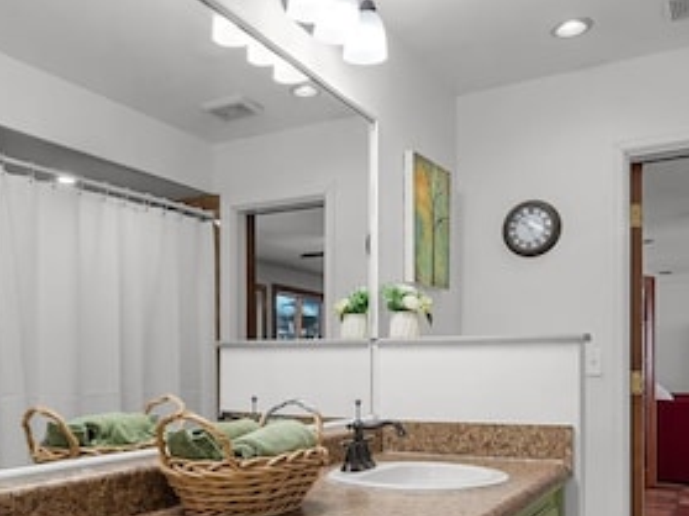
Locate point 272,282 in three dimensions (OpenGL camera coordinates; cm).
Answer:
(-21, -8, -205)

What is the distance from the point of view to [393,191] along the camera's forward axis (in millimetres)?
2764

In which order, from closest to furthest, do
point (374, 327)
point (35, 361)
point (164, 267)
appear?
point (35, 361) < point (164, 267) < point (374, 327)

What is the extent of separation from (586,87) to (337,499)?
8.27 feet

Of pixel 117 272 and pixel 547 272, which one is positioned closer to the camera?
pixel 117 272

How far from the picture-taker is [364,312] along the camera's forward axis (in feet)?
7.94

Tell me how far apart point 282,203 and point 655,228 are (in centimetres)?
573

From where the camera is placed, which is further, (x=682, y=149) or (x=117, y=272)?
(x=682, y=149)

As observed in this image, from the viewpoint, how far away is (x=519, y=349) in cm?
229

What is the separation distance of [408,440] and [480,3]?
1585mm

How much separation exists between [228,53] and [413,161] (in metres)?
1.22

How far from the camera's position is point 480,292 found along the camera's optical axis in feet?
11.4

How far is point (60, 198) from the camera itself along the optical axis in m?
1.31

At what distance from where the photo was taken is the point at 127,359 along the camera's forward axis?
145cm

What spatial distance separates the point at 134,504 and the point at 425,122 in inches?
90.4

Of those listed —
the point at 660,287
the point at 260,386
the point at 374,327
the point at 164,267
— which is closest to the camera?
the point at 164,267

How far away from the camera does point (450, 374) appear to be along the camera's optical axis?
238cm

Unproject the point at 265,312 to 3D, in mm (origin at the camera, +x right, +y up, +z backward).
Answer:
(-227, -158, -2018)

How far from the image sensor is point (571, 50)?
3.26m

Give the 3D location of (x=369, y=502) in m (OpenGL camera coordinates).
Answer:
(0.05, -0.51, -1.47)

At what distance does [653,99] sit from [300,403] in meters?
2.19

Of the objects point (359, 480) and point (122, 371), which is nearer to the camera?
point (122, 371)

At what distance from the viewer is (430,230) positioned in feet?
10.1
